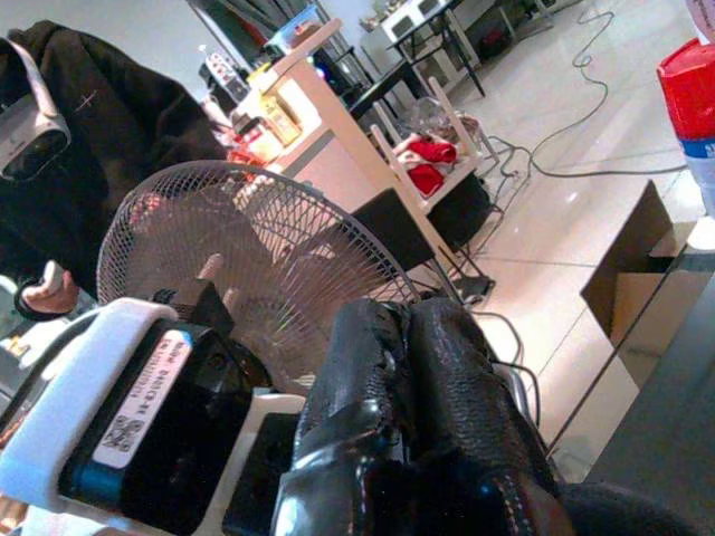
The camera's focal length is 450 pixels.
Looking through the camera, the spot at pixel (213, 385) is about 0.107 m away.
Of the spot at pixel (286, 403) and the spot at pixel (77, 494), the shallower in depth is the spot at pixel (77, 494).
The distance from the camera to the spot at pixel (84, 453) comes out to 0.083 m.
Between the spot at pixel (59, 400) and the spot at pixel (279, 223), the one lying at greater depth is the spot at pixel (279, 223).
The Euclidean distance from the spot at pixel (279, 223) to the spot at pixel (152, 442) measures 0.287 m.
